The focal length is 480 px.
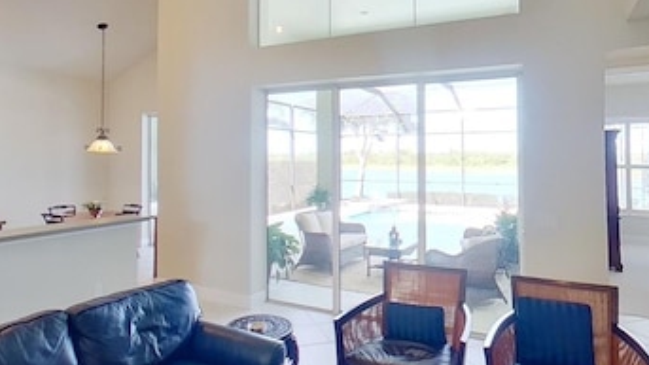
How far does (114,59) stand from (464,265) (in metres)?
6.47

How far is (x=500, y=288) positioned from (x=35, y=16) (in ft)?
21.0

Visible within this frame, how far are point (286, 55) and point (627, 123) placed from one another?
22.6 feet

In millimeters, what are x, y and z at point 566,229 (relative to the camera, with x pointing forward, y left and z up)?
(3797, -1873, -351)

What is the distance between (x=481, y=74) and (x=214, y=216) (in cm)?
305

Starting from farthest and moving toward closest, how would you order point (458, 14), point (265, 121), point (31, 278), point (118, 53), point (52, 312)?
point (118, 53)
point (265, 121)
point (458, 14)
point (31, 278)
point (52, 312)

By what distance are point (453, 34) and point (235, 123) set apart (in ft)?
7.71

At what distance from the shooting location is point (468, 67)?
4.03m

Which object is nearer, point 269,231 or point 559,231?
point 559,231

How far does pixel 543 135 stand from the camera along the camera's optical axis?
3.80m

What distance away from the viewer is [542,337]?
2753 millimetres

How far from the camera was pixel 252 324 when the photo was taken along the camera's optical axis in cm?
323

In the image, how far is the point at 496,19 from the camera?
3.90 metres

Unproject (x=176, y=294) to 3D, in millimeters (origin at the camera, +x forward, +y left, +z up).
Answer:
(2762, 844, -624)

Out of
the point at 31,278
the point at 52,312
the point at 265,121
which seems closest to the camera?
the point at 52,312

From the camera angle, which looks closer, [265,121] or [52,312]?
[52,312]

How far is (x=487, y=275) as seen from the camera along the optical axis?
4422mm

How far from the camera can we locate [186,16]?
524cm

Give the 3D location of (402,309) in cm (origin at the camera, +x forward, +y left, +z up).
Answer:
(311, -49, -79)

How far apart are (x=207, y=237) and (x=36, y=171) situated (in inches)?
166

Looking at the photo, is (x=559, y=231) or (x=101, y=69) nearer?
(x=559, y=231)

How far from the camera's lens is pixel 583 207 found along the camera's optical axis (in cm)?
373

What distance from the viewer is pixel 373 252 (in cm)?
484
